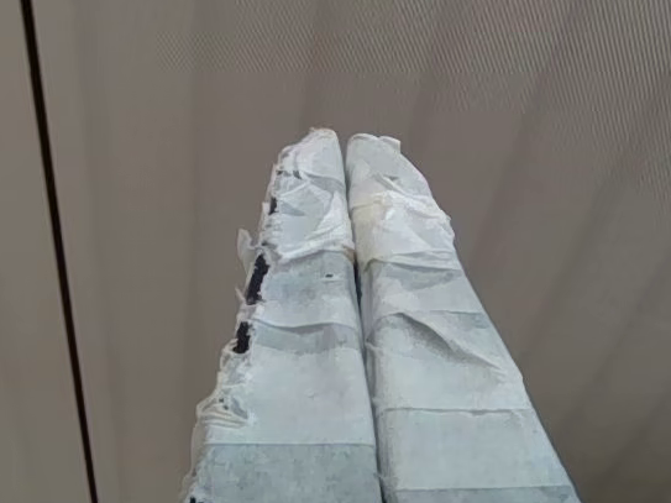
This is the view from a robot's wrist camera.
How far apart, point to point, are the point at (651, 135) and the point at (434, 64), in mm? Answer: About 103 mm apart.
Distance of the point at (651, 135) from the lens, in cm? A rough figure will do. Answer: The depth is 35 cm.
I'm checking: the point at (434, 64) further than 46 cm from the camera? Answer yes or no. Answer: No.
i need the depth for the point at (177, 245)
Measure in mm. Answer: I'd estimate 396 mm.
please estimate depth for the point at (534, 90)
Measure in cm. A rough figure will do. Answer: That's 33 cm.
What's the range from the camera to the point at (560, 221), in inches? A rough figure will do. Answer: Estimated at 15 in.
